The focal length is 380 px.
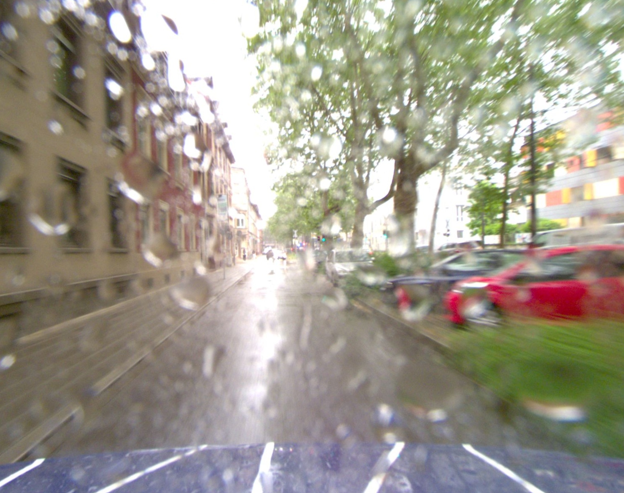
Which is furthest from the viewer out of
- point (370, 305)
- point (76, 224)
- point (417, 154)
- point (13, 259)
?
point (417, 154)

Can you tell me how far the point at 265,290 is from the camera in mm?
15471

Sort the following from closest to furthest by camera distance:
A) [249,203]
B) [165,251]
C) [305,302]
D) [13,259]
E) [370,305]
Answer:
[13,259] → [370,305] → [305,302] → [165,251] → [249,203]

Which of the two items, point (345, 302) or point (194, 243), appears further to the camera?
point (194, 243)

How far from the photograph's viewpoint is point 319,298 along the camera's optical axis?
11724 mm

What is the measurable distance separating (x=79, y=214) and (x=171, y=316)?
10.7 feet

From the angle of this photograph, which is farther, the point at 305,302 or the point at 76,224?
the point at 305,302

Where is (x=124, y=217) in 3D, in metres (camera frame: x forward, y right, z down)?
(10.97, -5.70, -0.87)

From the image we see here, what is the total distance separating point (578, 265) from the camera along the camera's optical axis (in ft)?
20.1

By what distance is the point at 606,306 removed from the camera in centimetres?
591

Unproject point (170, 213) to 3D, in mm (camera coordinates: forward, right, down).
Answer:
(16018, -6205, -1419)

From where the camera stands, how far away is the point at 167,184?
1553 centimetres

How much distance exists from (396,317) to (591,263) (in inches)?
132

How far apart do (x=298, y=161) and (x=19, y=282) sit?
1309 inches

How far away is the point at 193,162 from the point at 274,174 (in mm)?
14862

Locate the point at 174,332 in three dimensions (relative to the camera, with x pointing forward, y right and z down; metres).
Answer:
(7.55, -2.86, 1.75)

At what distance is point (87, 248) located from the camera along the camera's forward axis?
8.63 metres

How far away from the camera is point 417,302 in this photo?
900 centimetres

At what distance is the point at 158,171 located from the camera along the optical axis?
14371 mm

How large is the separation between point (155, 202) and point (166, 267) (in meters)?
2.77

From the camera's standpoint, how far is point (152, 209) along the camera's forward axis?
44.3ft

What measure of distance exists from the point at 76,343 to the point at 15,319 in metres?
1.04

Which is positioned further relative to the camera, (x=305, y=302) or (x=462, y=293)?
(x=305, y=302)
